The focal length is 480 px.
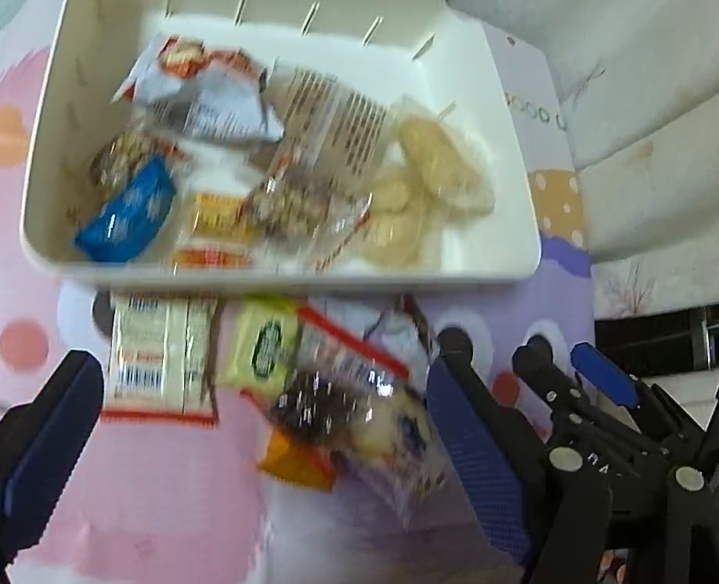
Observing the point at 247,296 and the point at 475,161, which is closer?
the point at 247,296

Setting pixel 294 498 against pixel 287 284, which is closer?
pixel 287 284

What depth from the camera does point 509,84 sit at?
0.48m

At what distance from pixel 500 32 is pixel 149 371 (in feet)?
1.72

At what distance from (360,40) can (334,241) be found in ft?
0.68

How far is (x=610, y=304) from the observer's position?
450 millimetres

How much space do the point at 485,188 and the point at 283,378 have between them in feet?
0.67

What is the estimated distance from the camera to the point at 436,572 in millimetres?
340

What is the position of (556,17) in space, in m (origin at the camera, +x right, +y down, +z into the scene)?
(0.268, -0.328, 0.503)

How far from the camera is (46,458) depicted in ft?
0.24

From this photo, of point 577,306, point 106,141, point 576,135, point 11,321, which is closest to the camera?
point 11,321

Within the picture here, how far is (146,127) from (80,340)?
0.14 m

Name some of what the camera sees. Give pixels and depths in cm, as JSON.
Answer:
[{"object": "white plastic bin", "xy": [106, 15], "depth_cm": 28.9}]

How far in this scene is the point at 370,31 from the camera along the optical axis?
0.38 m

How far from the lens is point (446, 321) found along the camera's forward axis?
379 millimetres

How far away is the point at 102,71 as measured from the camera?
28.8 cm

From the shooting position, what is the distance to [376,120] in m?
0.33

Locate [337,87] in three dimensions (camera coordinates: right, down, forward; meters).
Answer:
(-0.012, -0.145, 0.322)
